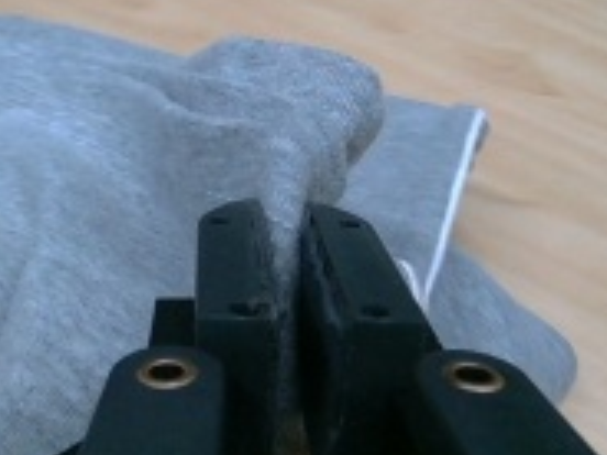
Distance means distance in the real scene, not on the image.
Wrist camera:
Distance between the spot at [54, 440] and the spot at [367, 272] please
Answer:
7.0 cm.
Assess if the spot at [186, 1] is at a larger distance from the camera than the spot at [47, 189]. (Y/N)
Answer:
Y.
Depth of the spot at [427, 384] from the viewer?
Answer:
7.3 cm.
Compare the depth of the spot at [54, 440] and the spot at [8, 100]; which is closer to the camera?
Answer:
The spot at [54, 440].
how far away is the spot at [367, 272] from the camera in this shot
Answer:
9.0 cm.
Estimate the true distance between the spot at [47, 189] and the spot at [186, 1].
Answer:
18.9 cm.
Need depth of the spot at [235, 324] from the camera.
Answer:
7.8 cm.
